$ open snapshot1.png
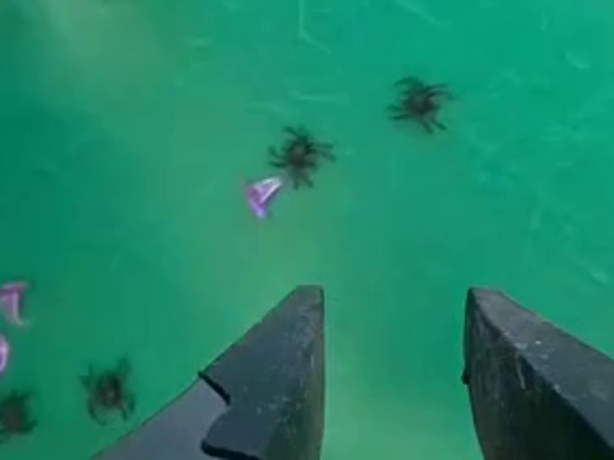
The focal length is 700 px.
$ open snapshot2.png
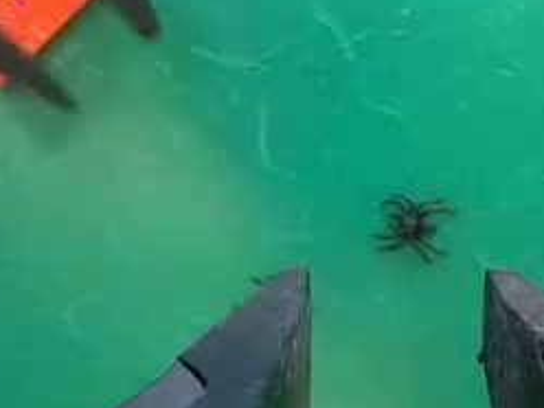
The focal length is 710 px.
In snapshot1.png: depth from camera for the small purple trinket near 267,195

Around 369 millimeters

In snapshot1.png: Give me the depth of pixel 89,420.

Around 370 millimeters

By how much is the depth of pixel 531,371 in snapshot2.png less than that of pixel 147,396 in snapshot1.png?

284 millimeters

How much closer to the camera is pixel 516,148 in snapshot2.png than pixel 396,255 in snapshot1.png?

70 millimeters

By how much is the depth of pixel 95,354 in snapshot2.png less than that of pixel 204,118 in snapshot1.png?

57 millimeters

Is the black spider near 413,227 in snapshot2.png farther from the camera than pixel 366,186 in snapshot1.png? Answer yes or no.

No

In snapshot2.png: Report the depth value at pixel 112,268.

Around 335 millimeters

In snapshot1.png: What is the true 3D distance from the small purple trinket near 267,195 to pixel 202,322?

Around 73 millimeters

